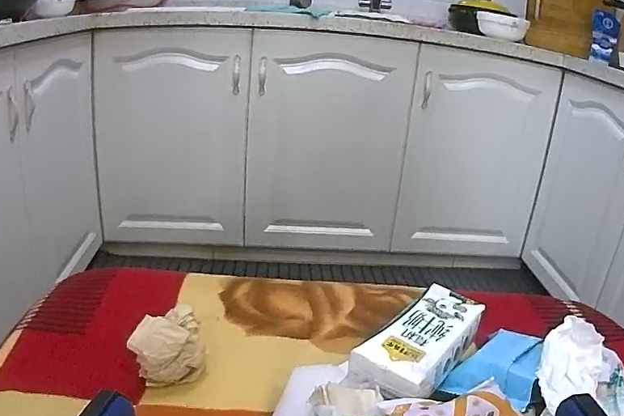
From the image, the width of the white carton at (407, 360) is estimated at 48 mm.
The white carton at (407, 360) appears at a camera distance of 299 mm.
